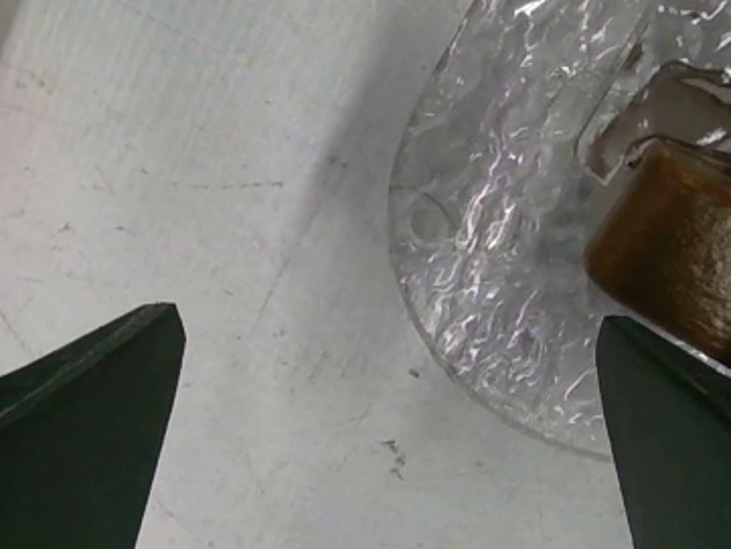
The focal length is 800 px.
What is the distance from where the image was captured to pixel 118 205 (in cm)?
21.0

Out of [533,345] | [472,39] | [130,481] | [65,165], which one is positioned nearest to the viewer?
[130,481]

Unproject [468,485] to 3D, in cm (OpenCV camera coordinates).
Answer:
(2.7, 5.5, 21.0)

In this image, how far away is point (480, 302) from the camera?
19.0cm

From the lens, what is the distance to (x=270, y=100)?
0.613ft

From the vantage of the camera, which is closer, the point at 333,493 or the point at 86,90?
the point at 86,90

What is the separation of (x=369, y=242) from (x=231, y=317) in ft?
0.148

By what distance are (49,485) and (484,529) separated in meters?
0.139

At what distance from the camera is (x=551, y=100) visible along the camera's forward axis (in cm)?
16.7

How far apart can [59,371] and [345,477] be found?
123 mm

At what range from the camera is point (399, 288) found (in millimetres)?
195

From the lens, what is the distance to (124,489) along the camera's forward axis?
12.7 cm

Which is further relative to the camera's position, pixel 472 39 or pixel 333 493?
pixel 333 493

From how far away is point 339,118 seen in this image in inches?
7.22

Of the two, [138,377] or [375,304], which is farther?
[375,304]

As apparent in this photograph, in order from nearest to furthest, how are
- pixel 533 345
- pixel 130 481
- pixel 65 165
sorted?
1. pixel 130 481
2. pixel 533 345
3. pixel 65 165

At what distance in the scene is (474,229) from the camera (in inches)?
7.22

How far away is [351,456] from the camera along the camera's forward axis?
218 mm

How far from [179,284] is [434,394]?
7.3 cm

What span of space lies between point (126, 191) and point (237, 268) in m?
0.035

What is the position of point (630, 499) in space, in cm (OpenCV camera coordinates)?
(4.3, 3.6, 12.8)

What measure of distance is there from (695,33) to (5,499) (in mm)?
143

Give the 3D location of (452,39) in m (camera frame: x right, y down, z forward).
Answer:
(0.019, -0.051, 0.169)
